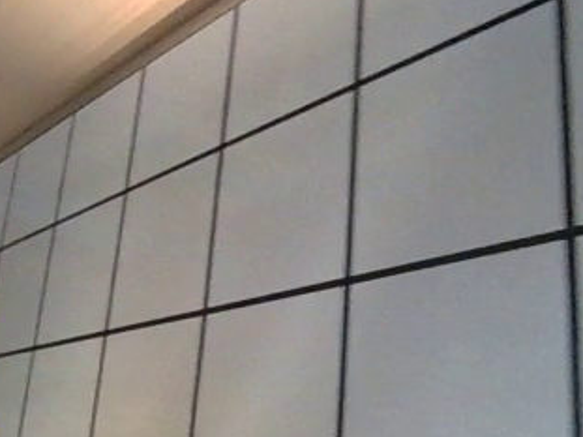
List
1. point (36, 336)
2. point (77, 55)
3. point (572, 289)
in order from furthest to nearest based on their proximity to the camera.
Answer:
point (77, 55)
point (36, 336)
point (572, 289)

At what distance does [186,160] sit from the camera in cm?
46.2

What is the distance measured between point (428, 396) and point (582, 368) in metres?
0.059

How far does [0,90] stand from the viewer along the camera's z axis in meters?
0.647

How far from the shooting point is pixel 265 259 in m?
0.377

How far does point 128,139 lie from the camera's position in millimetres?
524

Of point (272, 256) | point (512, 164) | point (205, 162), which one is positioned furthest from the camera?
point (205, 162)

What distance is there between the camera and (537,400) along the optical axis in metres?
0.255

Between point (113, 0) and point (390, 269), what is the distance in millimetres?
323

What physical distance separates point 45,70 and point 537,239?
1.526ft

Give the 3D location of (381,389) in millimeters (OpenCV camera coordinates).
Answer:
(36, 70, 301)

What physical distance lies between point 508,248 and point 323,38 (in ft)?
0.560

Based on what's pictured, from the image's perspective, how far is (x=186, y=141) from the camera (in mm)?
469

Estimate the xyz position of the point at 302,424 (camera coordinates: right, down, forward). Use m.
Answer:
(0.005, 0.091, 0.323)

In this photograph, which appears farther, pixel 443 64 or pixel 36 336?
pixel 36 336

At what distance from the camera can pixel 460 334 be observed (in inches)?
11.20

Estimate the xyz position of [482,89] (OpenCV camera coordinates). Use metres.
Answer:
(0.077, -0.052, 0.318)

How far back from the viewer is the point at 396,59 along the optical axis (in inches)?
14.12

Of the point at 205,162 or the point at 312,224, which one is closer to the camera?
the point at 312,224

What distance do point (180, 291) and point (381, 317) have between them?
147mm

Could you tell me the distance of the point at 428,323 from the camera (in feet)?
0.972

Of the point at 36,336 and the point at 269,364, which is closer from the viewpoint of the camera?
the point at 269,364

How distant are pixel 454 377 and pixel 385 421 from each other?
34 mm
